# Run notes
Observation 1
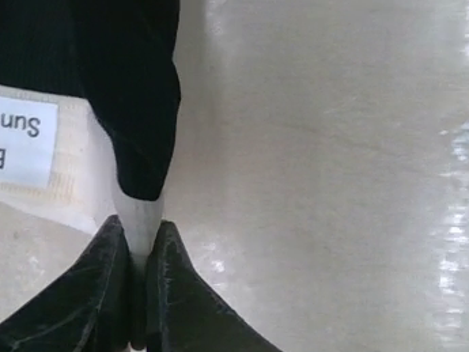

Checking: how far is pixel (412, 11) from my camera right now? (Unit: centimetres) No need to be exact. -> Roughly 18 cm from the viewpoint.
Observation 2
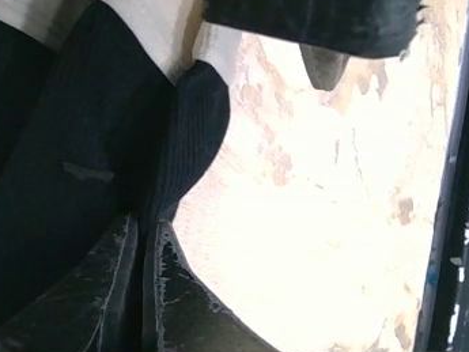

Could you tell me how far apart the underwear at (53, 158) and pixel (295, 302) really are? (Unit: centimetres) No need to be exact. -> It comes to 13 cm.
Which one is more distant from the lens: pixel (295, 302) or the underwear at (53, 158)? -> Pixel (295, 302) sits farther back.
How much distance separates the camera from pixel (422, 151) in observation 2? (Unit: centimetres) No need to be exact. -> That's 29 cm.
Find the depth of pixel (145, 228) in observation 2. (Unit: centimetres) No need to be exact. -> 13 cm, roughly.
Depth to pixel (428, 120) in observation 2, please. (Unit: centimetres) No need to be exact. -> I'd estimate 29 cm.
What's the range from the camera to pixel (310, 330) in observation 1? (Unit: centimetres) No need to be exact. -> I'd estimate 21 cm.
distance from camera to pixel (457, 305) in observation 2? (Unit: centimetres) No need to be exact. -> About 31 cm from the camera.
